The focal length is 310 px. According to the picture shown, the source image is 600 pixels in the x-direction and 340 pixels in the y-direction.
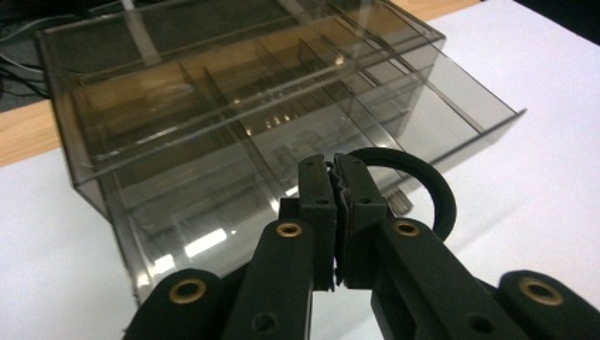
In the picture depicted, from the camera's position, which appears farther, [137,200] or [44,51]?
[44,51]

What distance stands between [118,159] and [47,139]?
0.755ft

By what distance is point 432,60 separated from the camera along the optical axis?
0.217 meters

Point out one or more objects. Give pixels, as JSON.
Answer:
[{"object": "thin black ring", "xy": [416, 182]}]

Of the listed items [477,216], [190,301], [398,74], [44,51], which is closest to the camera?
[190,301]

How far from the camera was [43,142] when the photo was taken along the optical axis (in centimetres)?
29.4

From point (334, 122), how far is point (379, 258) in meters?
0.144

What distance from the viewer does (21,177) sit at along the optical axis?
0.816 ft

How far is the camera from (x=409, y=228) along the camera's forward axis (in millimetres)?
74

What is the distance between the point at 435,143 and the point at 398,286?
0.258 meters

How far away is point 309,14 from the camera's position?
0.241 m

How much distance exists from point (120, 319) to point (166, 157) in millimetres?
122

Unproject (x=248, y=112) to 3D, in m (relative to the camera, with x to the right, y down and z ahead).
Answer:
(-0.027, -0.030, 0.162)

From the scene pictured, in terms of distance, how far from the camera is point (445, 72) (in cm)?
21.4

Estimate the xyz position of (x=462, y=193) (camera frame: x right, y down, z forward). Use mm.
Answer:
(139, 20, 262)

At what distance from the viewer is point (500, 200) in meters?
0.260

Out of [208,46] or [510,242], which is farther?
[510,242]

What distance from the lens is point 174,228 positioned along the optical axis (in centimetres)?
21.2
